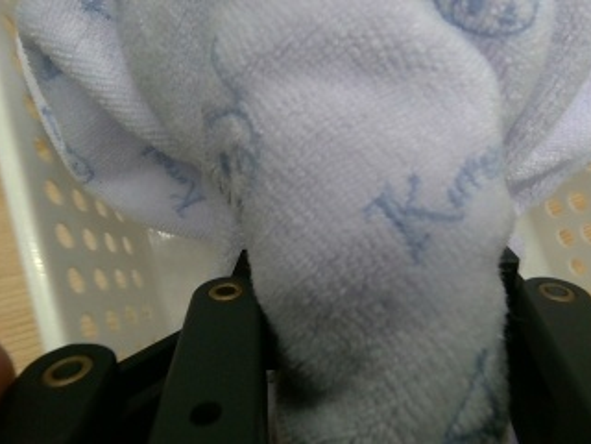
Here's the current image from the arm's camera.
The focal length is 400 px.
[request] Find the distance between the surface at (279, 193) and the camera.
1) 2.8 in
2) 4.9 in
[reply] 1
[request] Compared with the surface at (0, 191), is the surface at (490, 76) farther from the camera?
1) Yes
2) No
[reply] 2
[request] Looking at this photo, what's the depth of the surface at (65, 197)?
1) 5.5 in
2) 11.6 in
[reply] 1
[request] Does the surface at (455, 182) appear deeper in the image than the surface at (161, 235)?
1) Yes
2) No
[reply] 2
